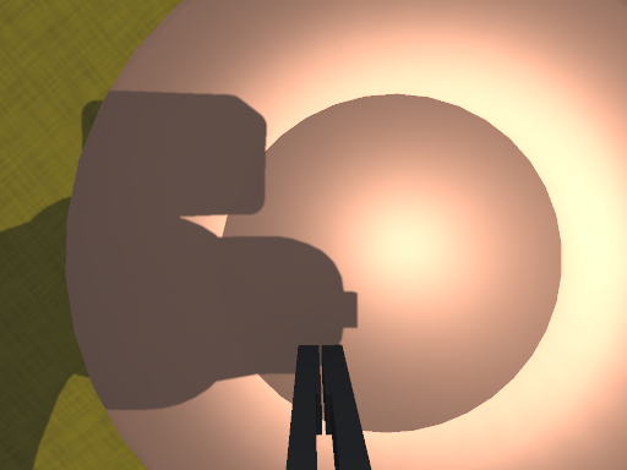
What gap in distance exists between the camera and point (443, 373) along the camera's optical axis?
0.128 metres

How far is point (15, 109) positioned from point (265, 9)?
0.118 m

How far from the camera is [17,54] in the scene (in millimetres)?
119

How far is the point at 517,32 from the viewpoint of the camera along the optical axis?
0.108 metres

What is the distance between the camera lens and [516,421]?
0.126m

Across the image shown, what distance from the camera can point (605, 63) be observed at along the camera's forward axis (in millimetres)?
107

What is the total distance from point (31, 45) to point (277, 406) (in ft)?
0.635

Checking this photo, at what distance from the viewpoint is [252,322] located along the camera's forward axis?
0.126 meters

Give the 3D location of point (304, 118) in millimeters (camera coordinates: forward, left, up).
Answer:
(118, 4, 50)

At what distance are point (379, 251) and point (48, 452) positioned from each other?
0.188 meters

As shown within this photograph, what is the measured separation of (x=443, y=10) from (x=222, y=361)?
173 mm

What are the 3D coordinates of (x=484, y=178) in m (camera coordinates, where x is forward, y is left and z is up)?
(0.121, -0.075, 0.025)

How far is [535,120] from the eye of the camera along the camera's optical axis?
0.380 feet

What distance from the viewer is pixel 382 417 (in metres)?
0.130
